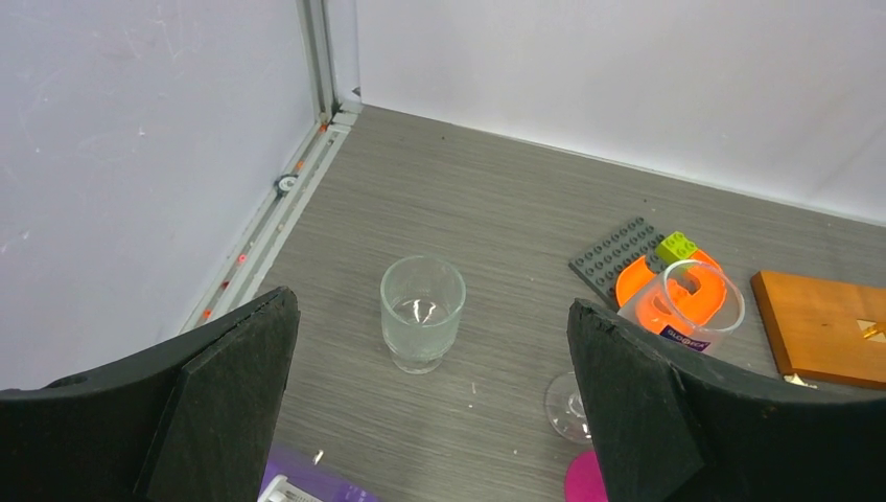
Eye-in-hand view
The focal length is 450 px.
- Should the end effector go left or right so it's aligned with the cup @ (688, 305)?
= right
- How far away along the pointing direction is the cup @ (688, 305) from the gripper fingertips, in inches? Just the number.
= 2.5
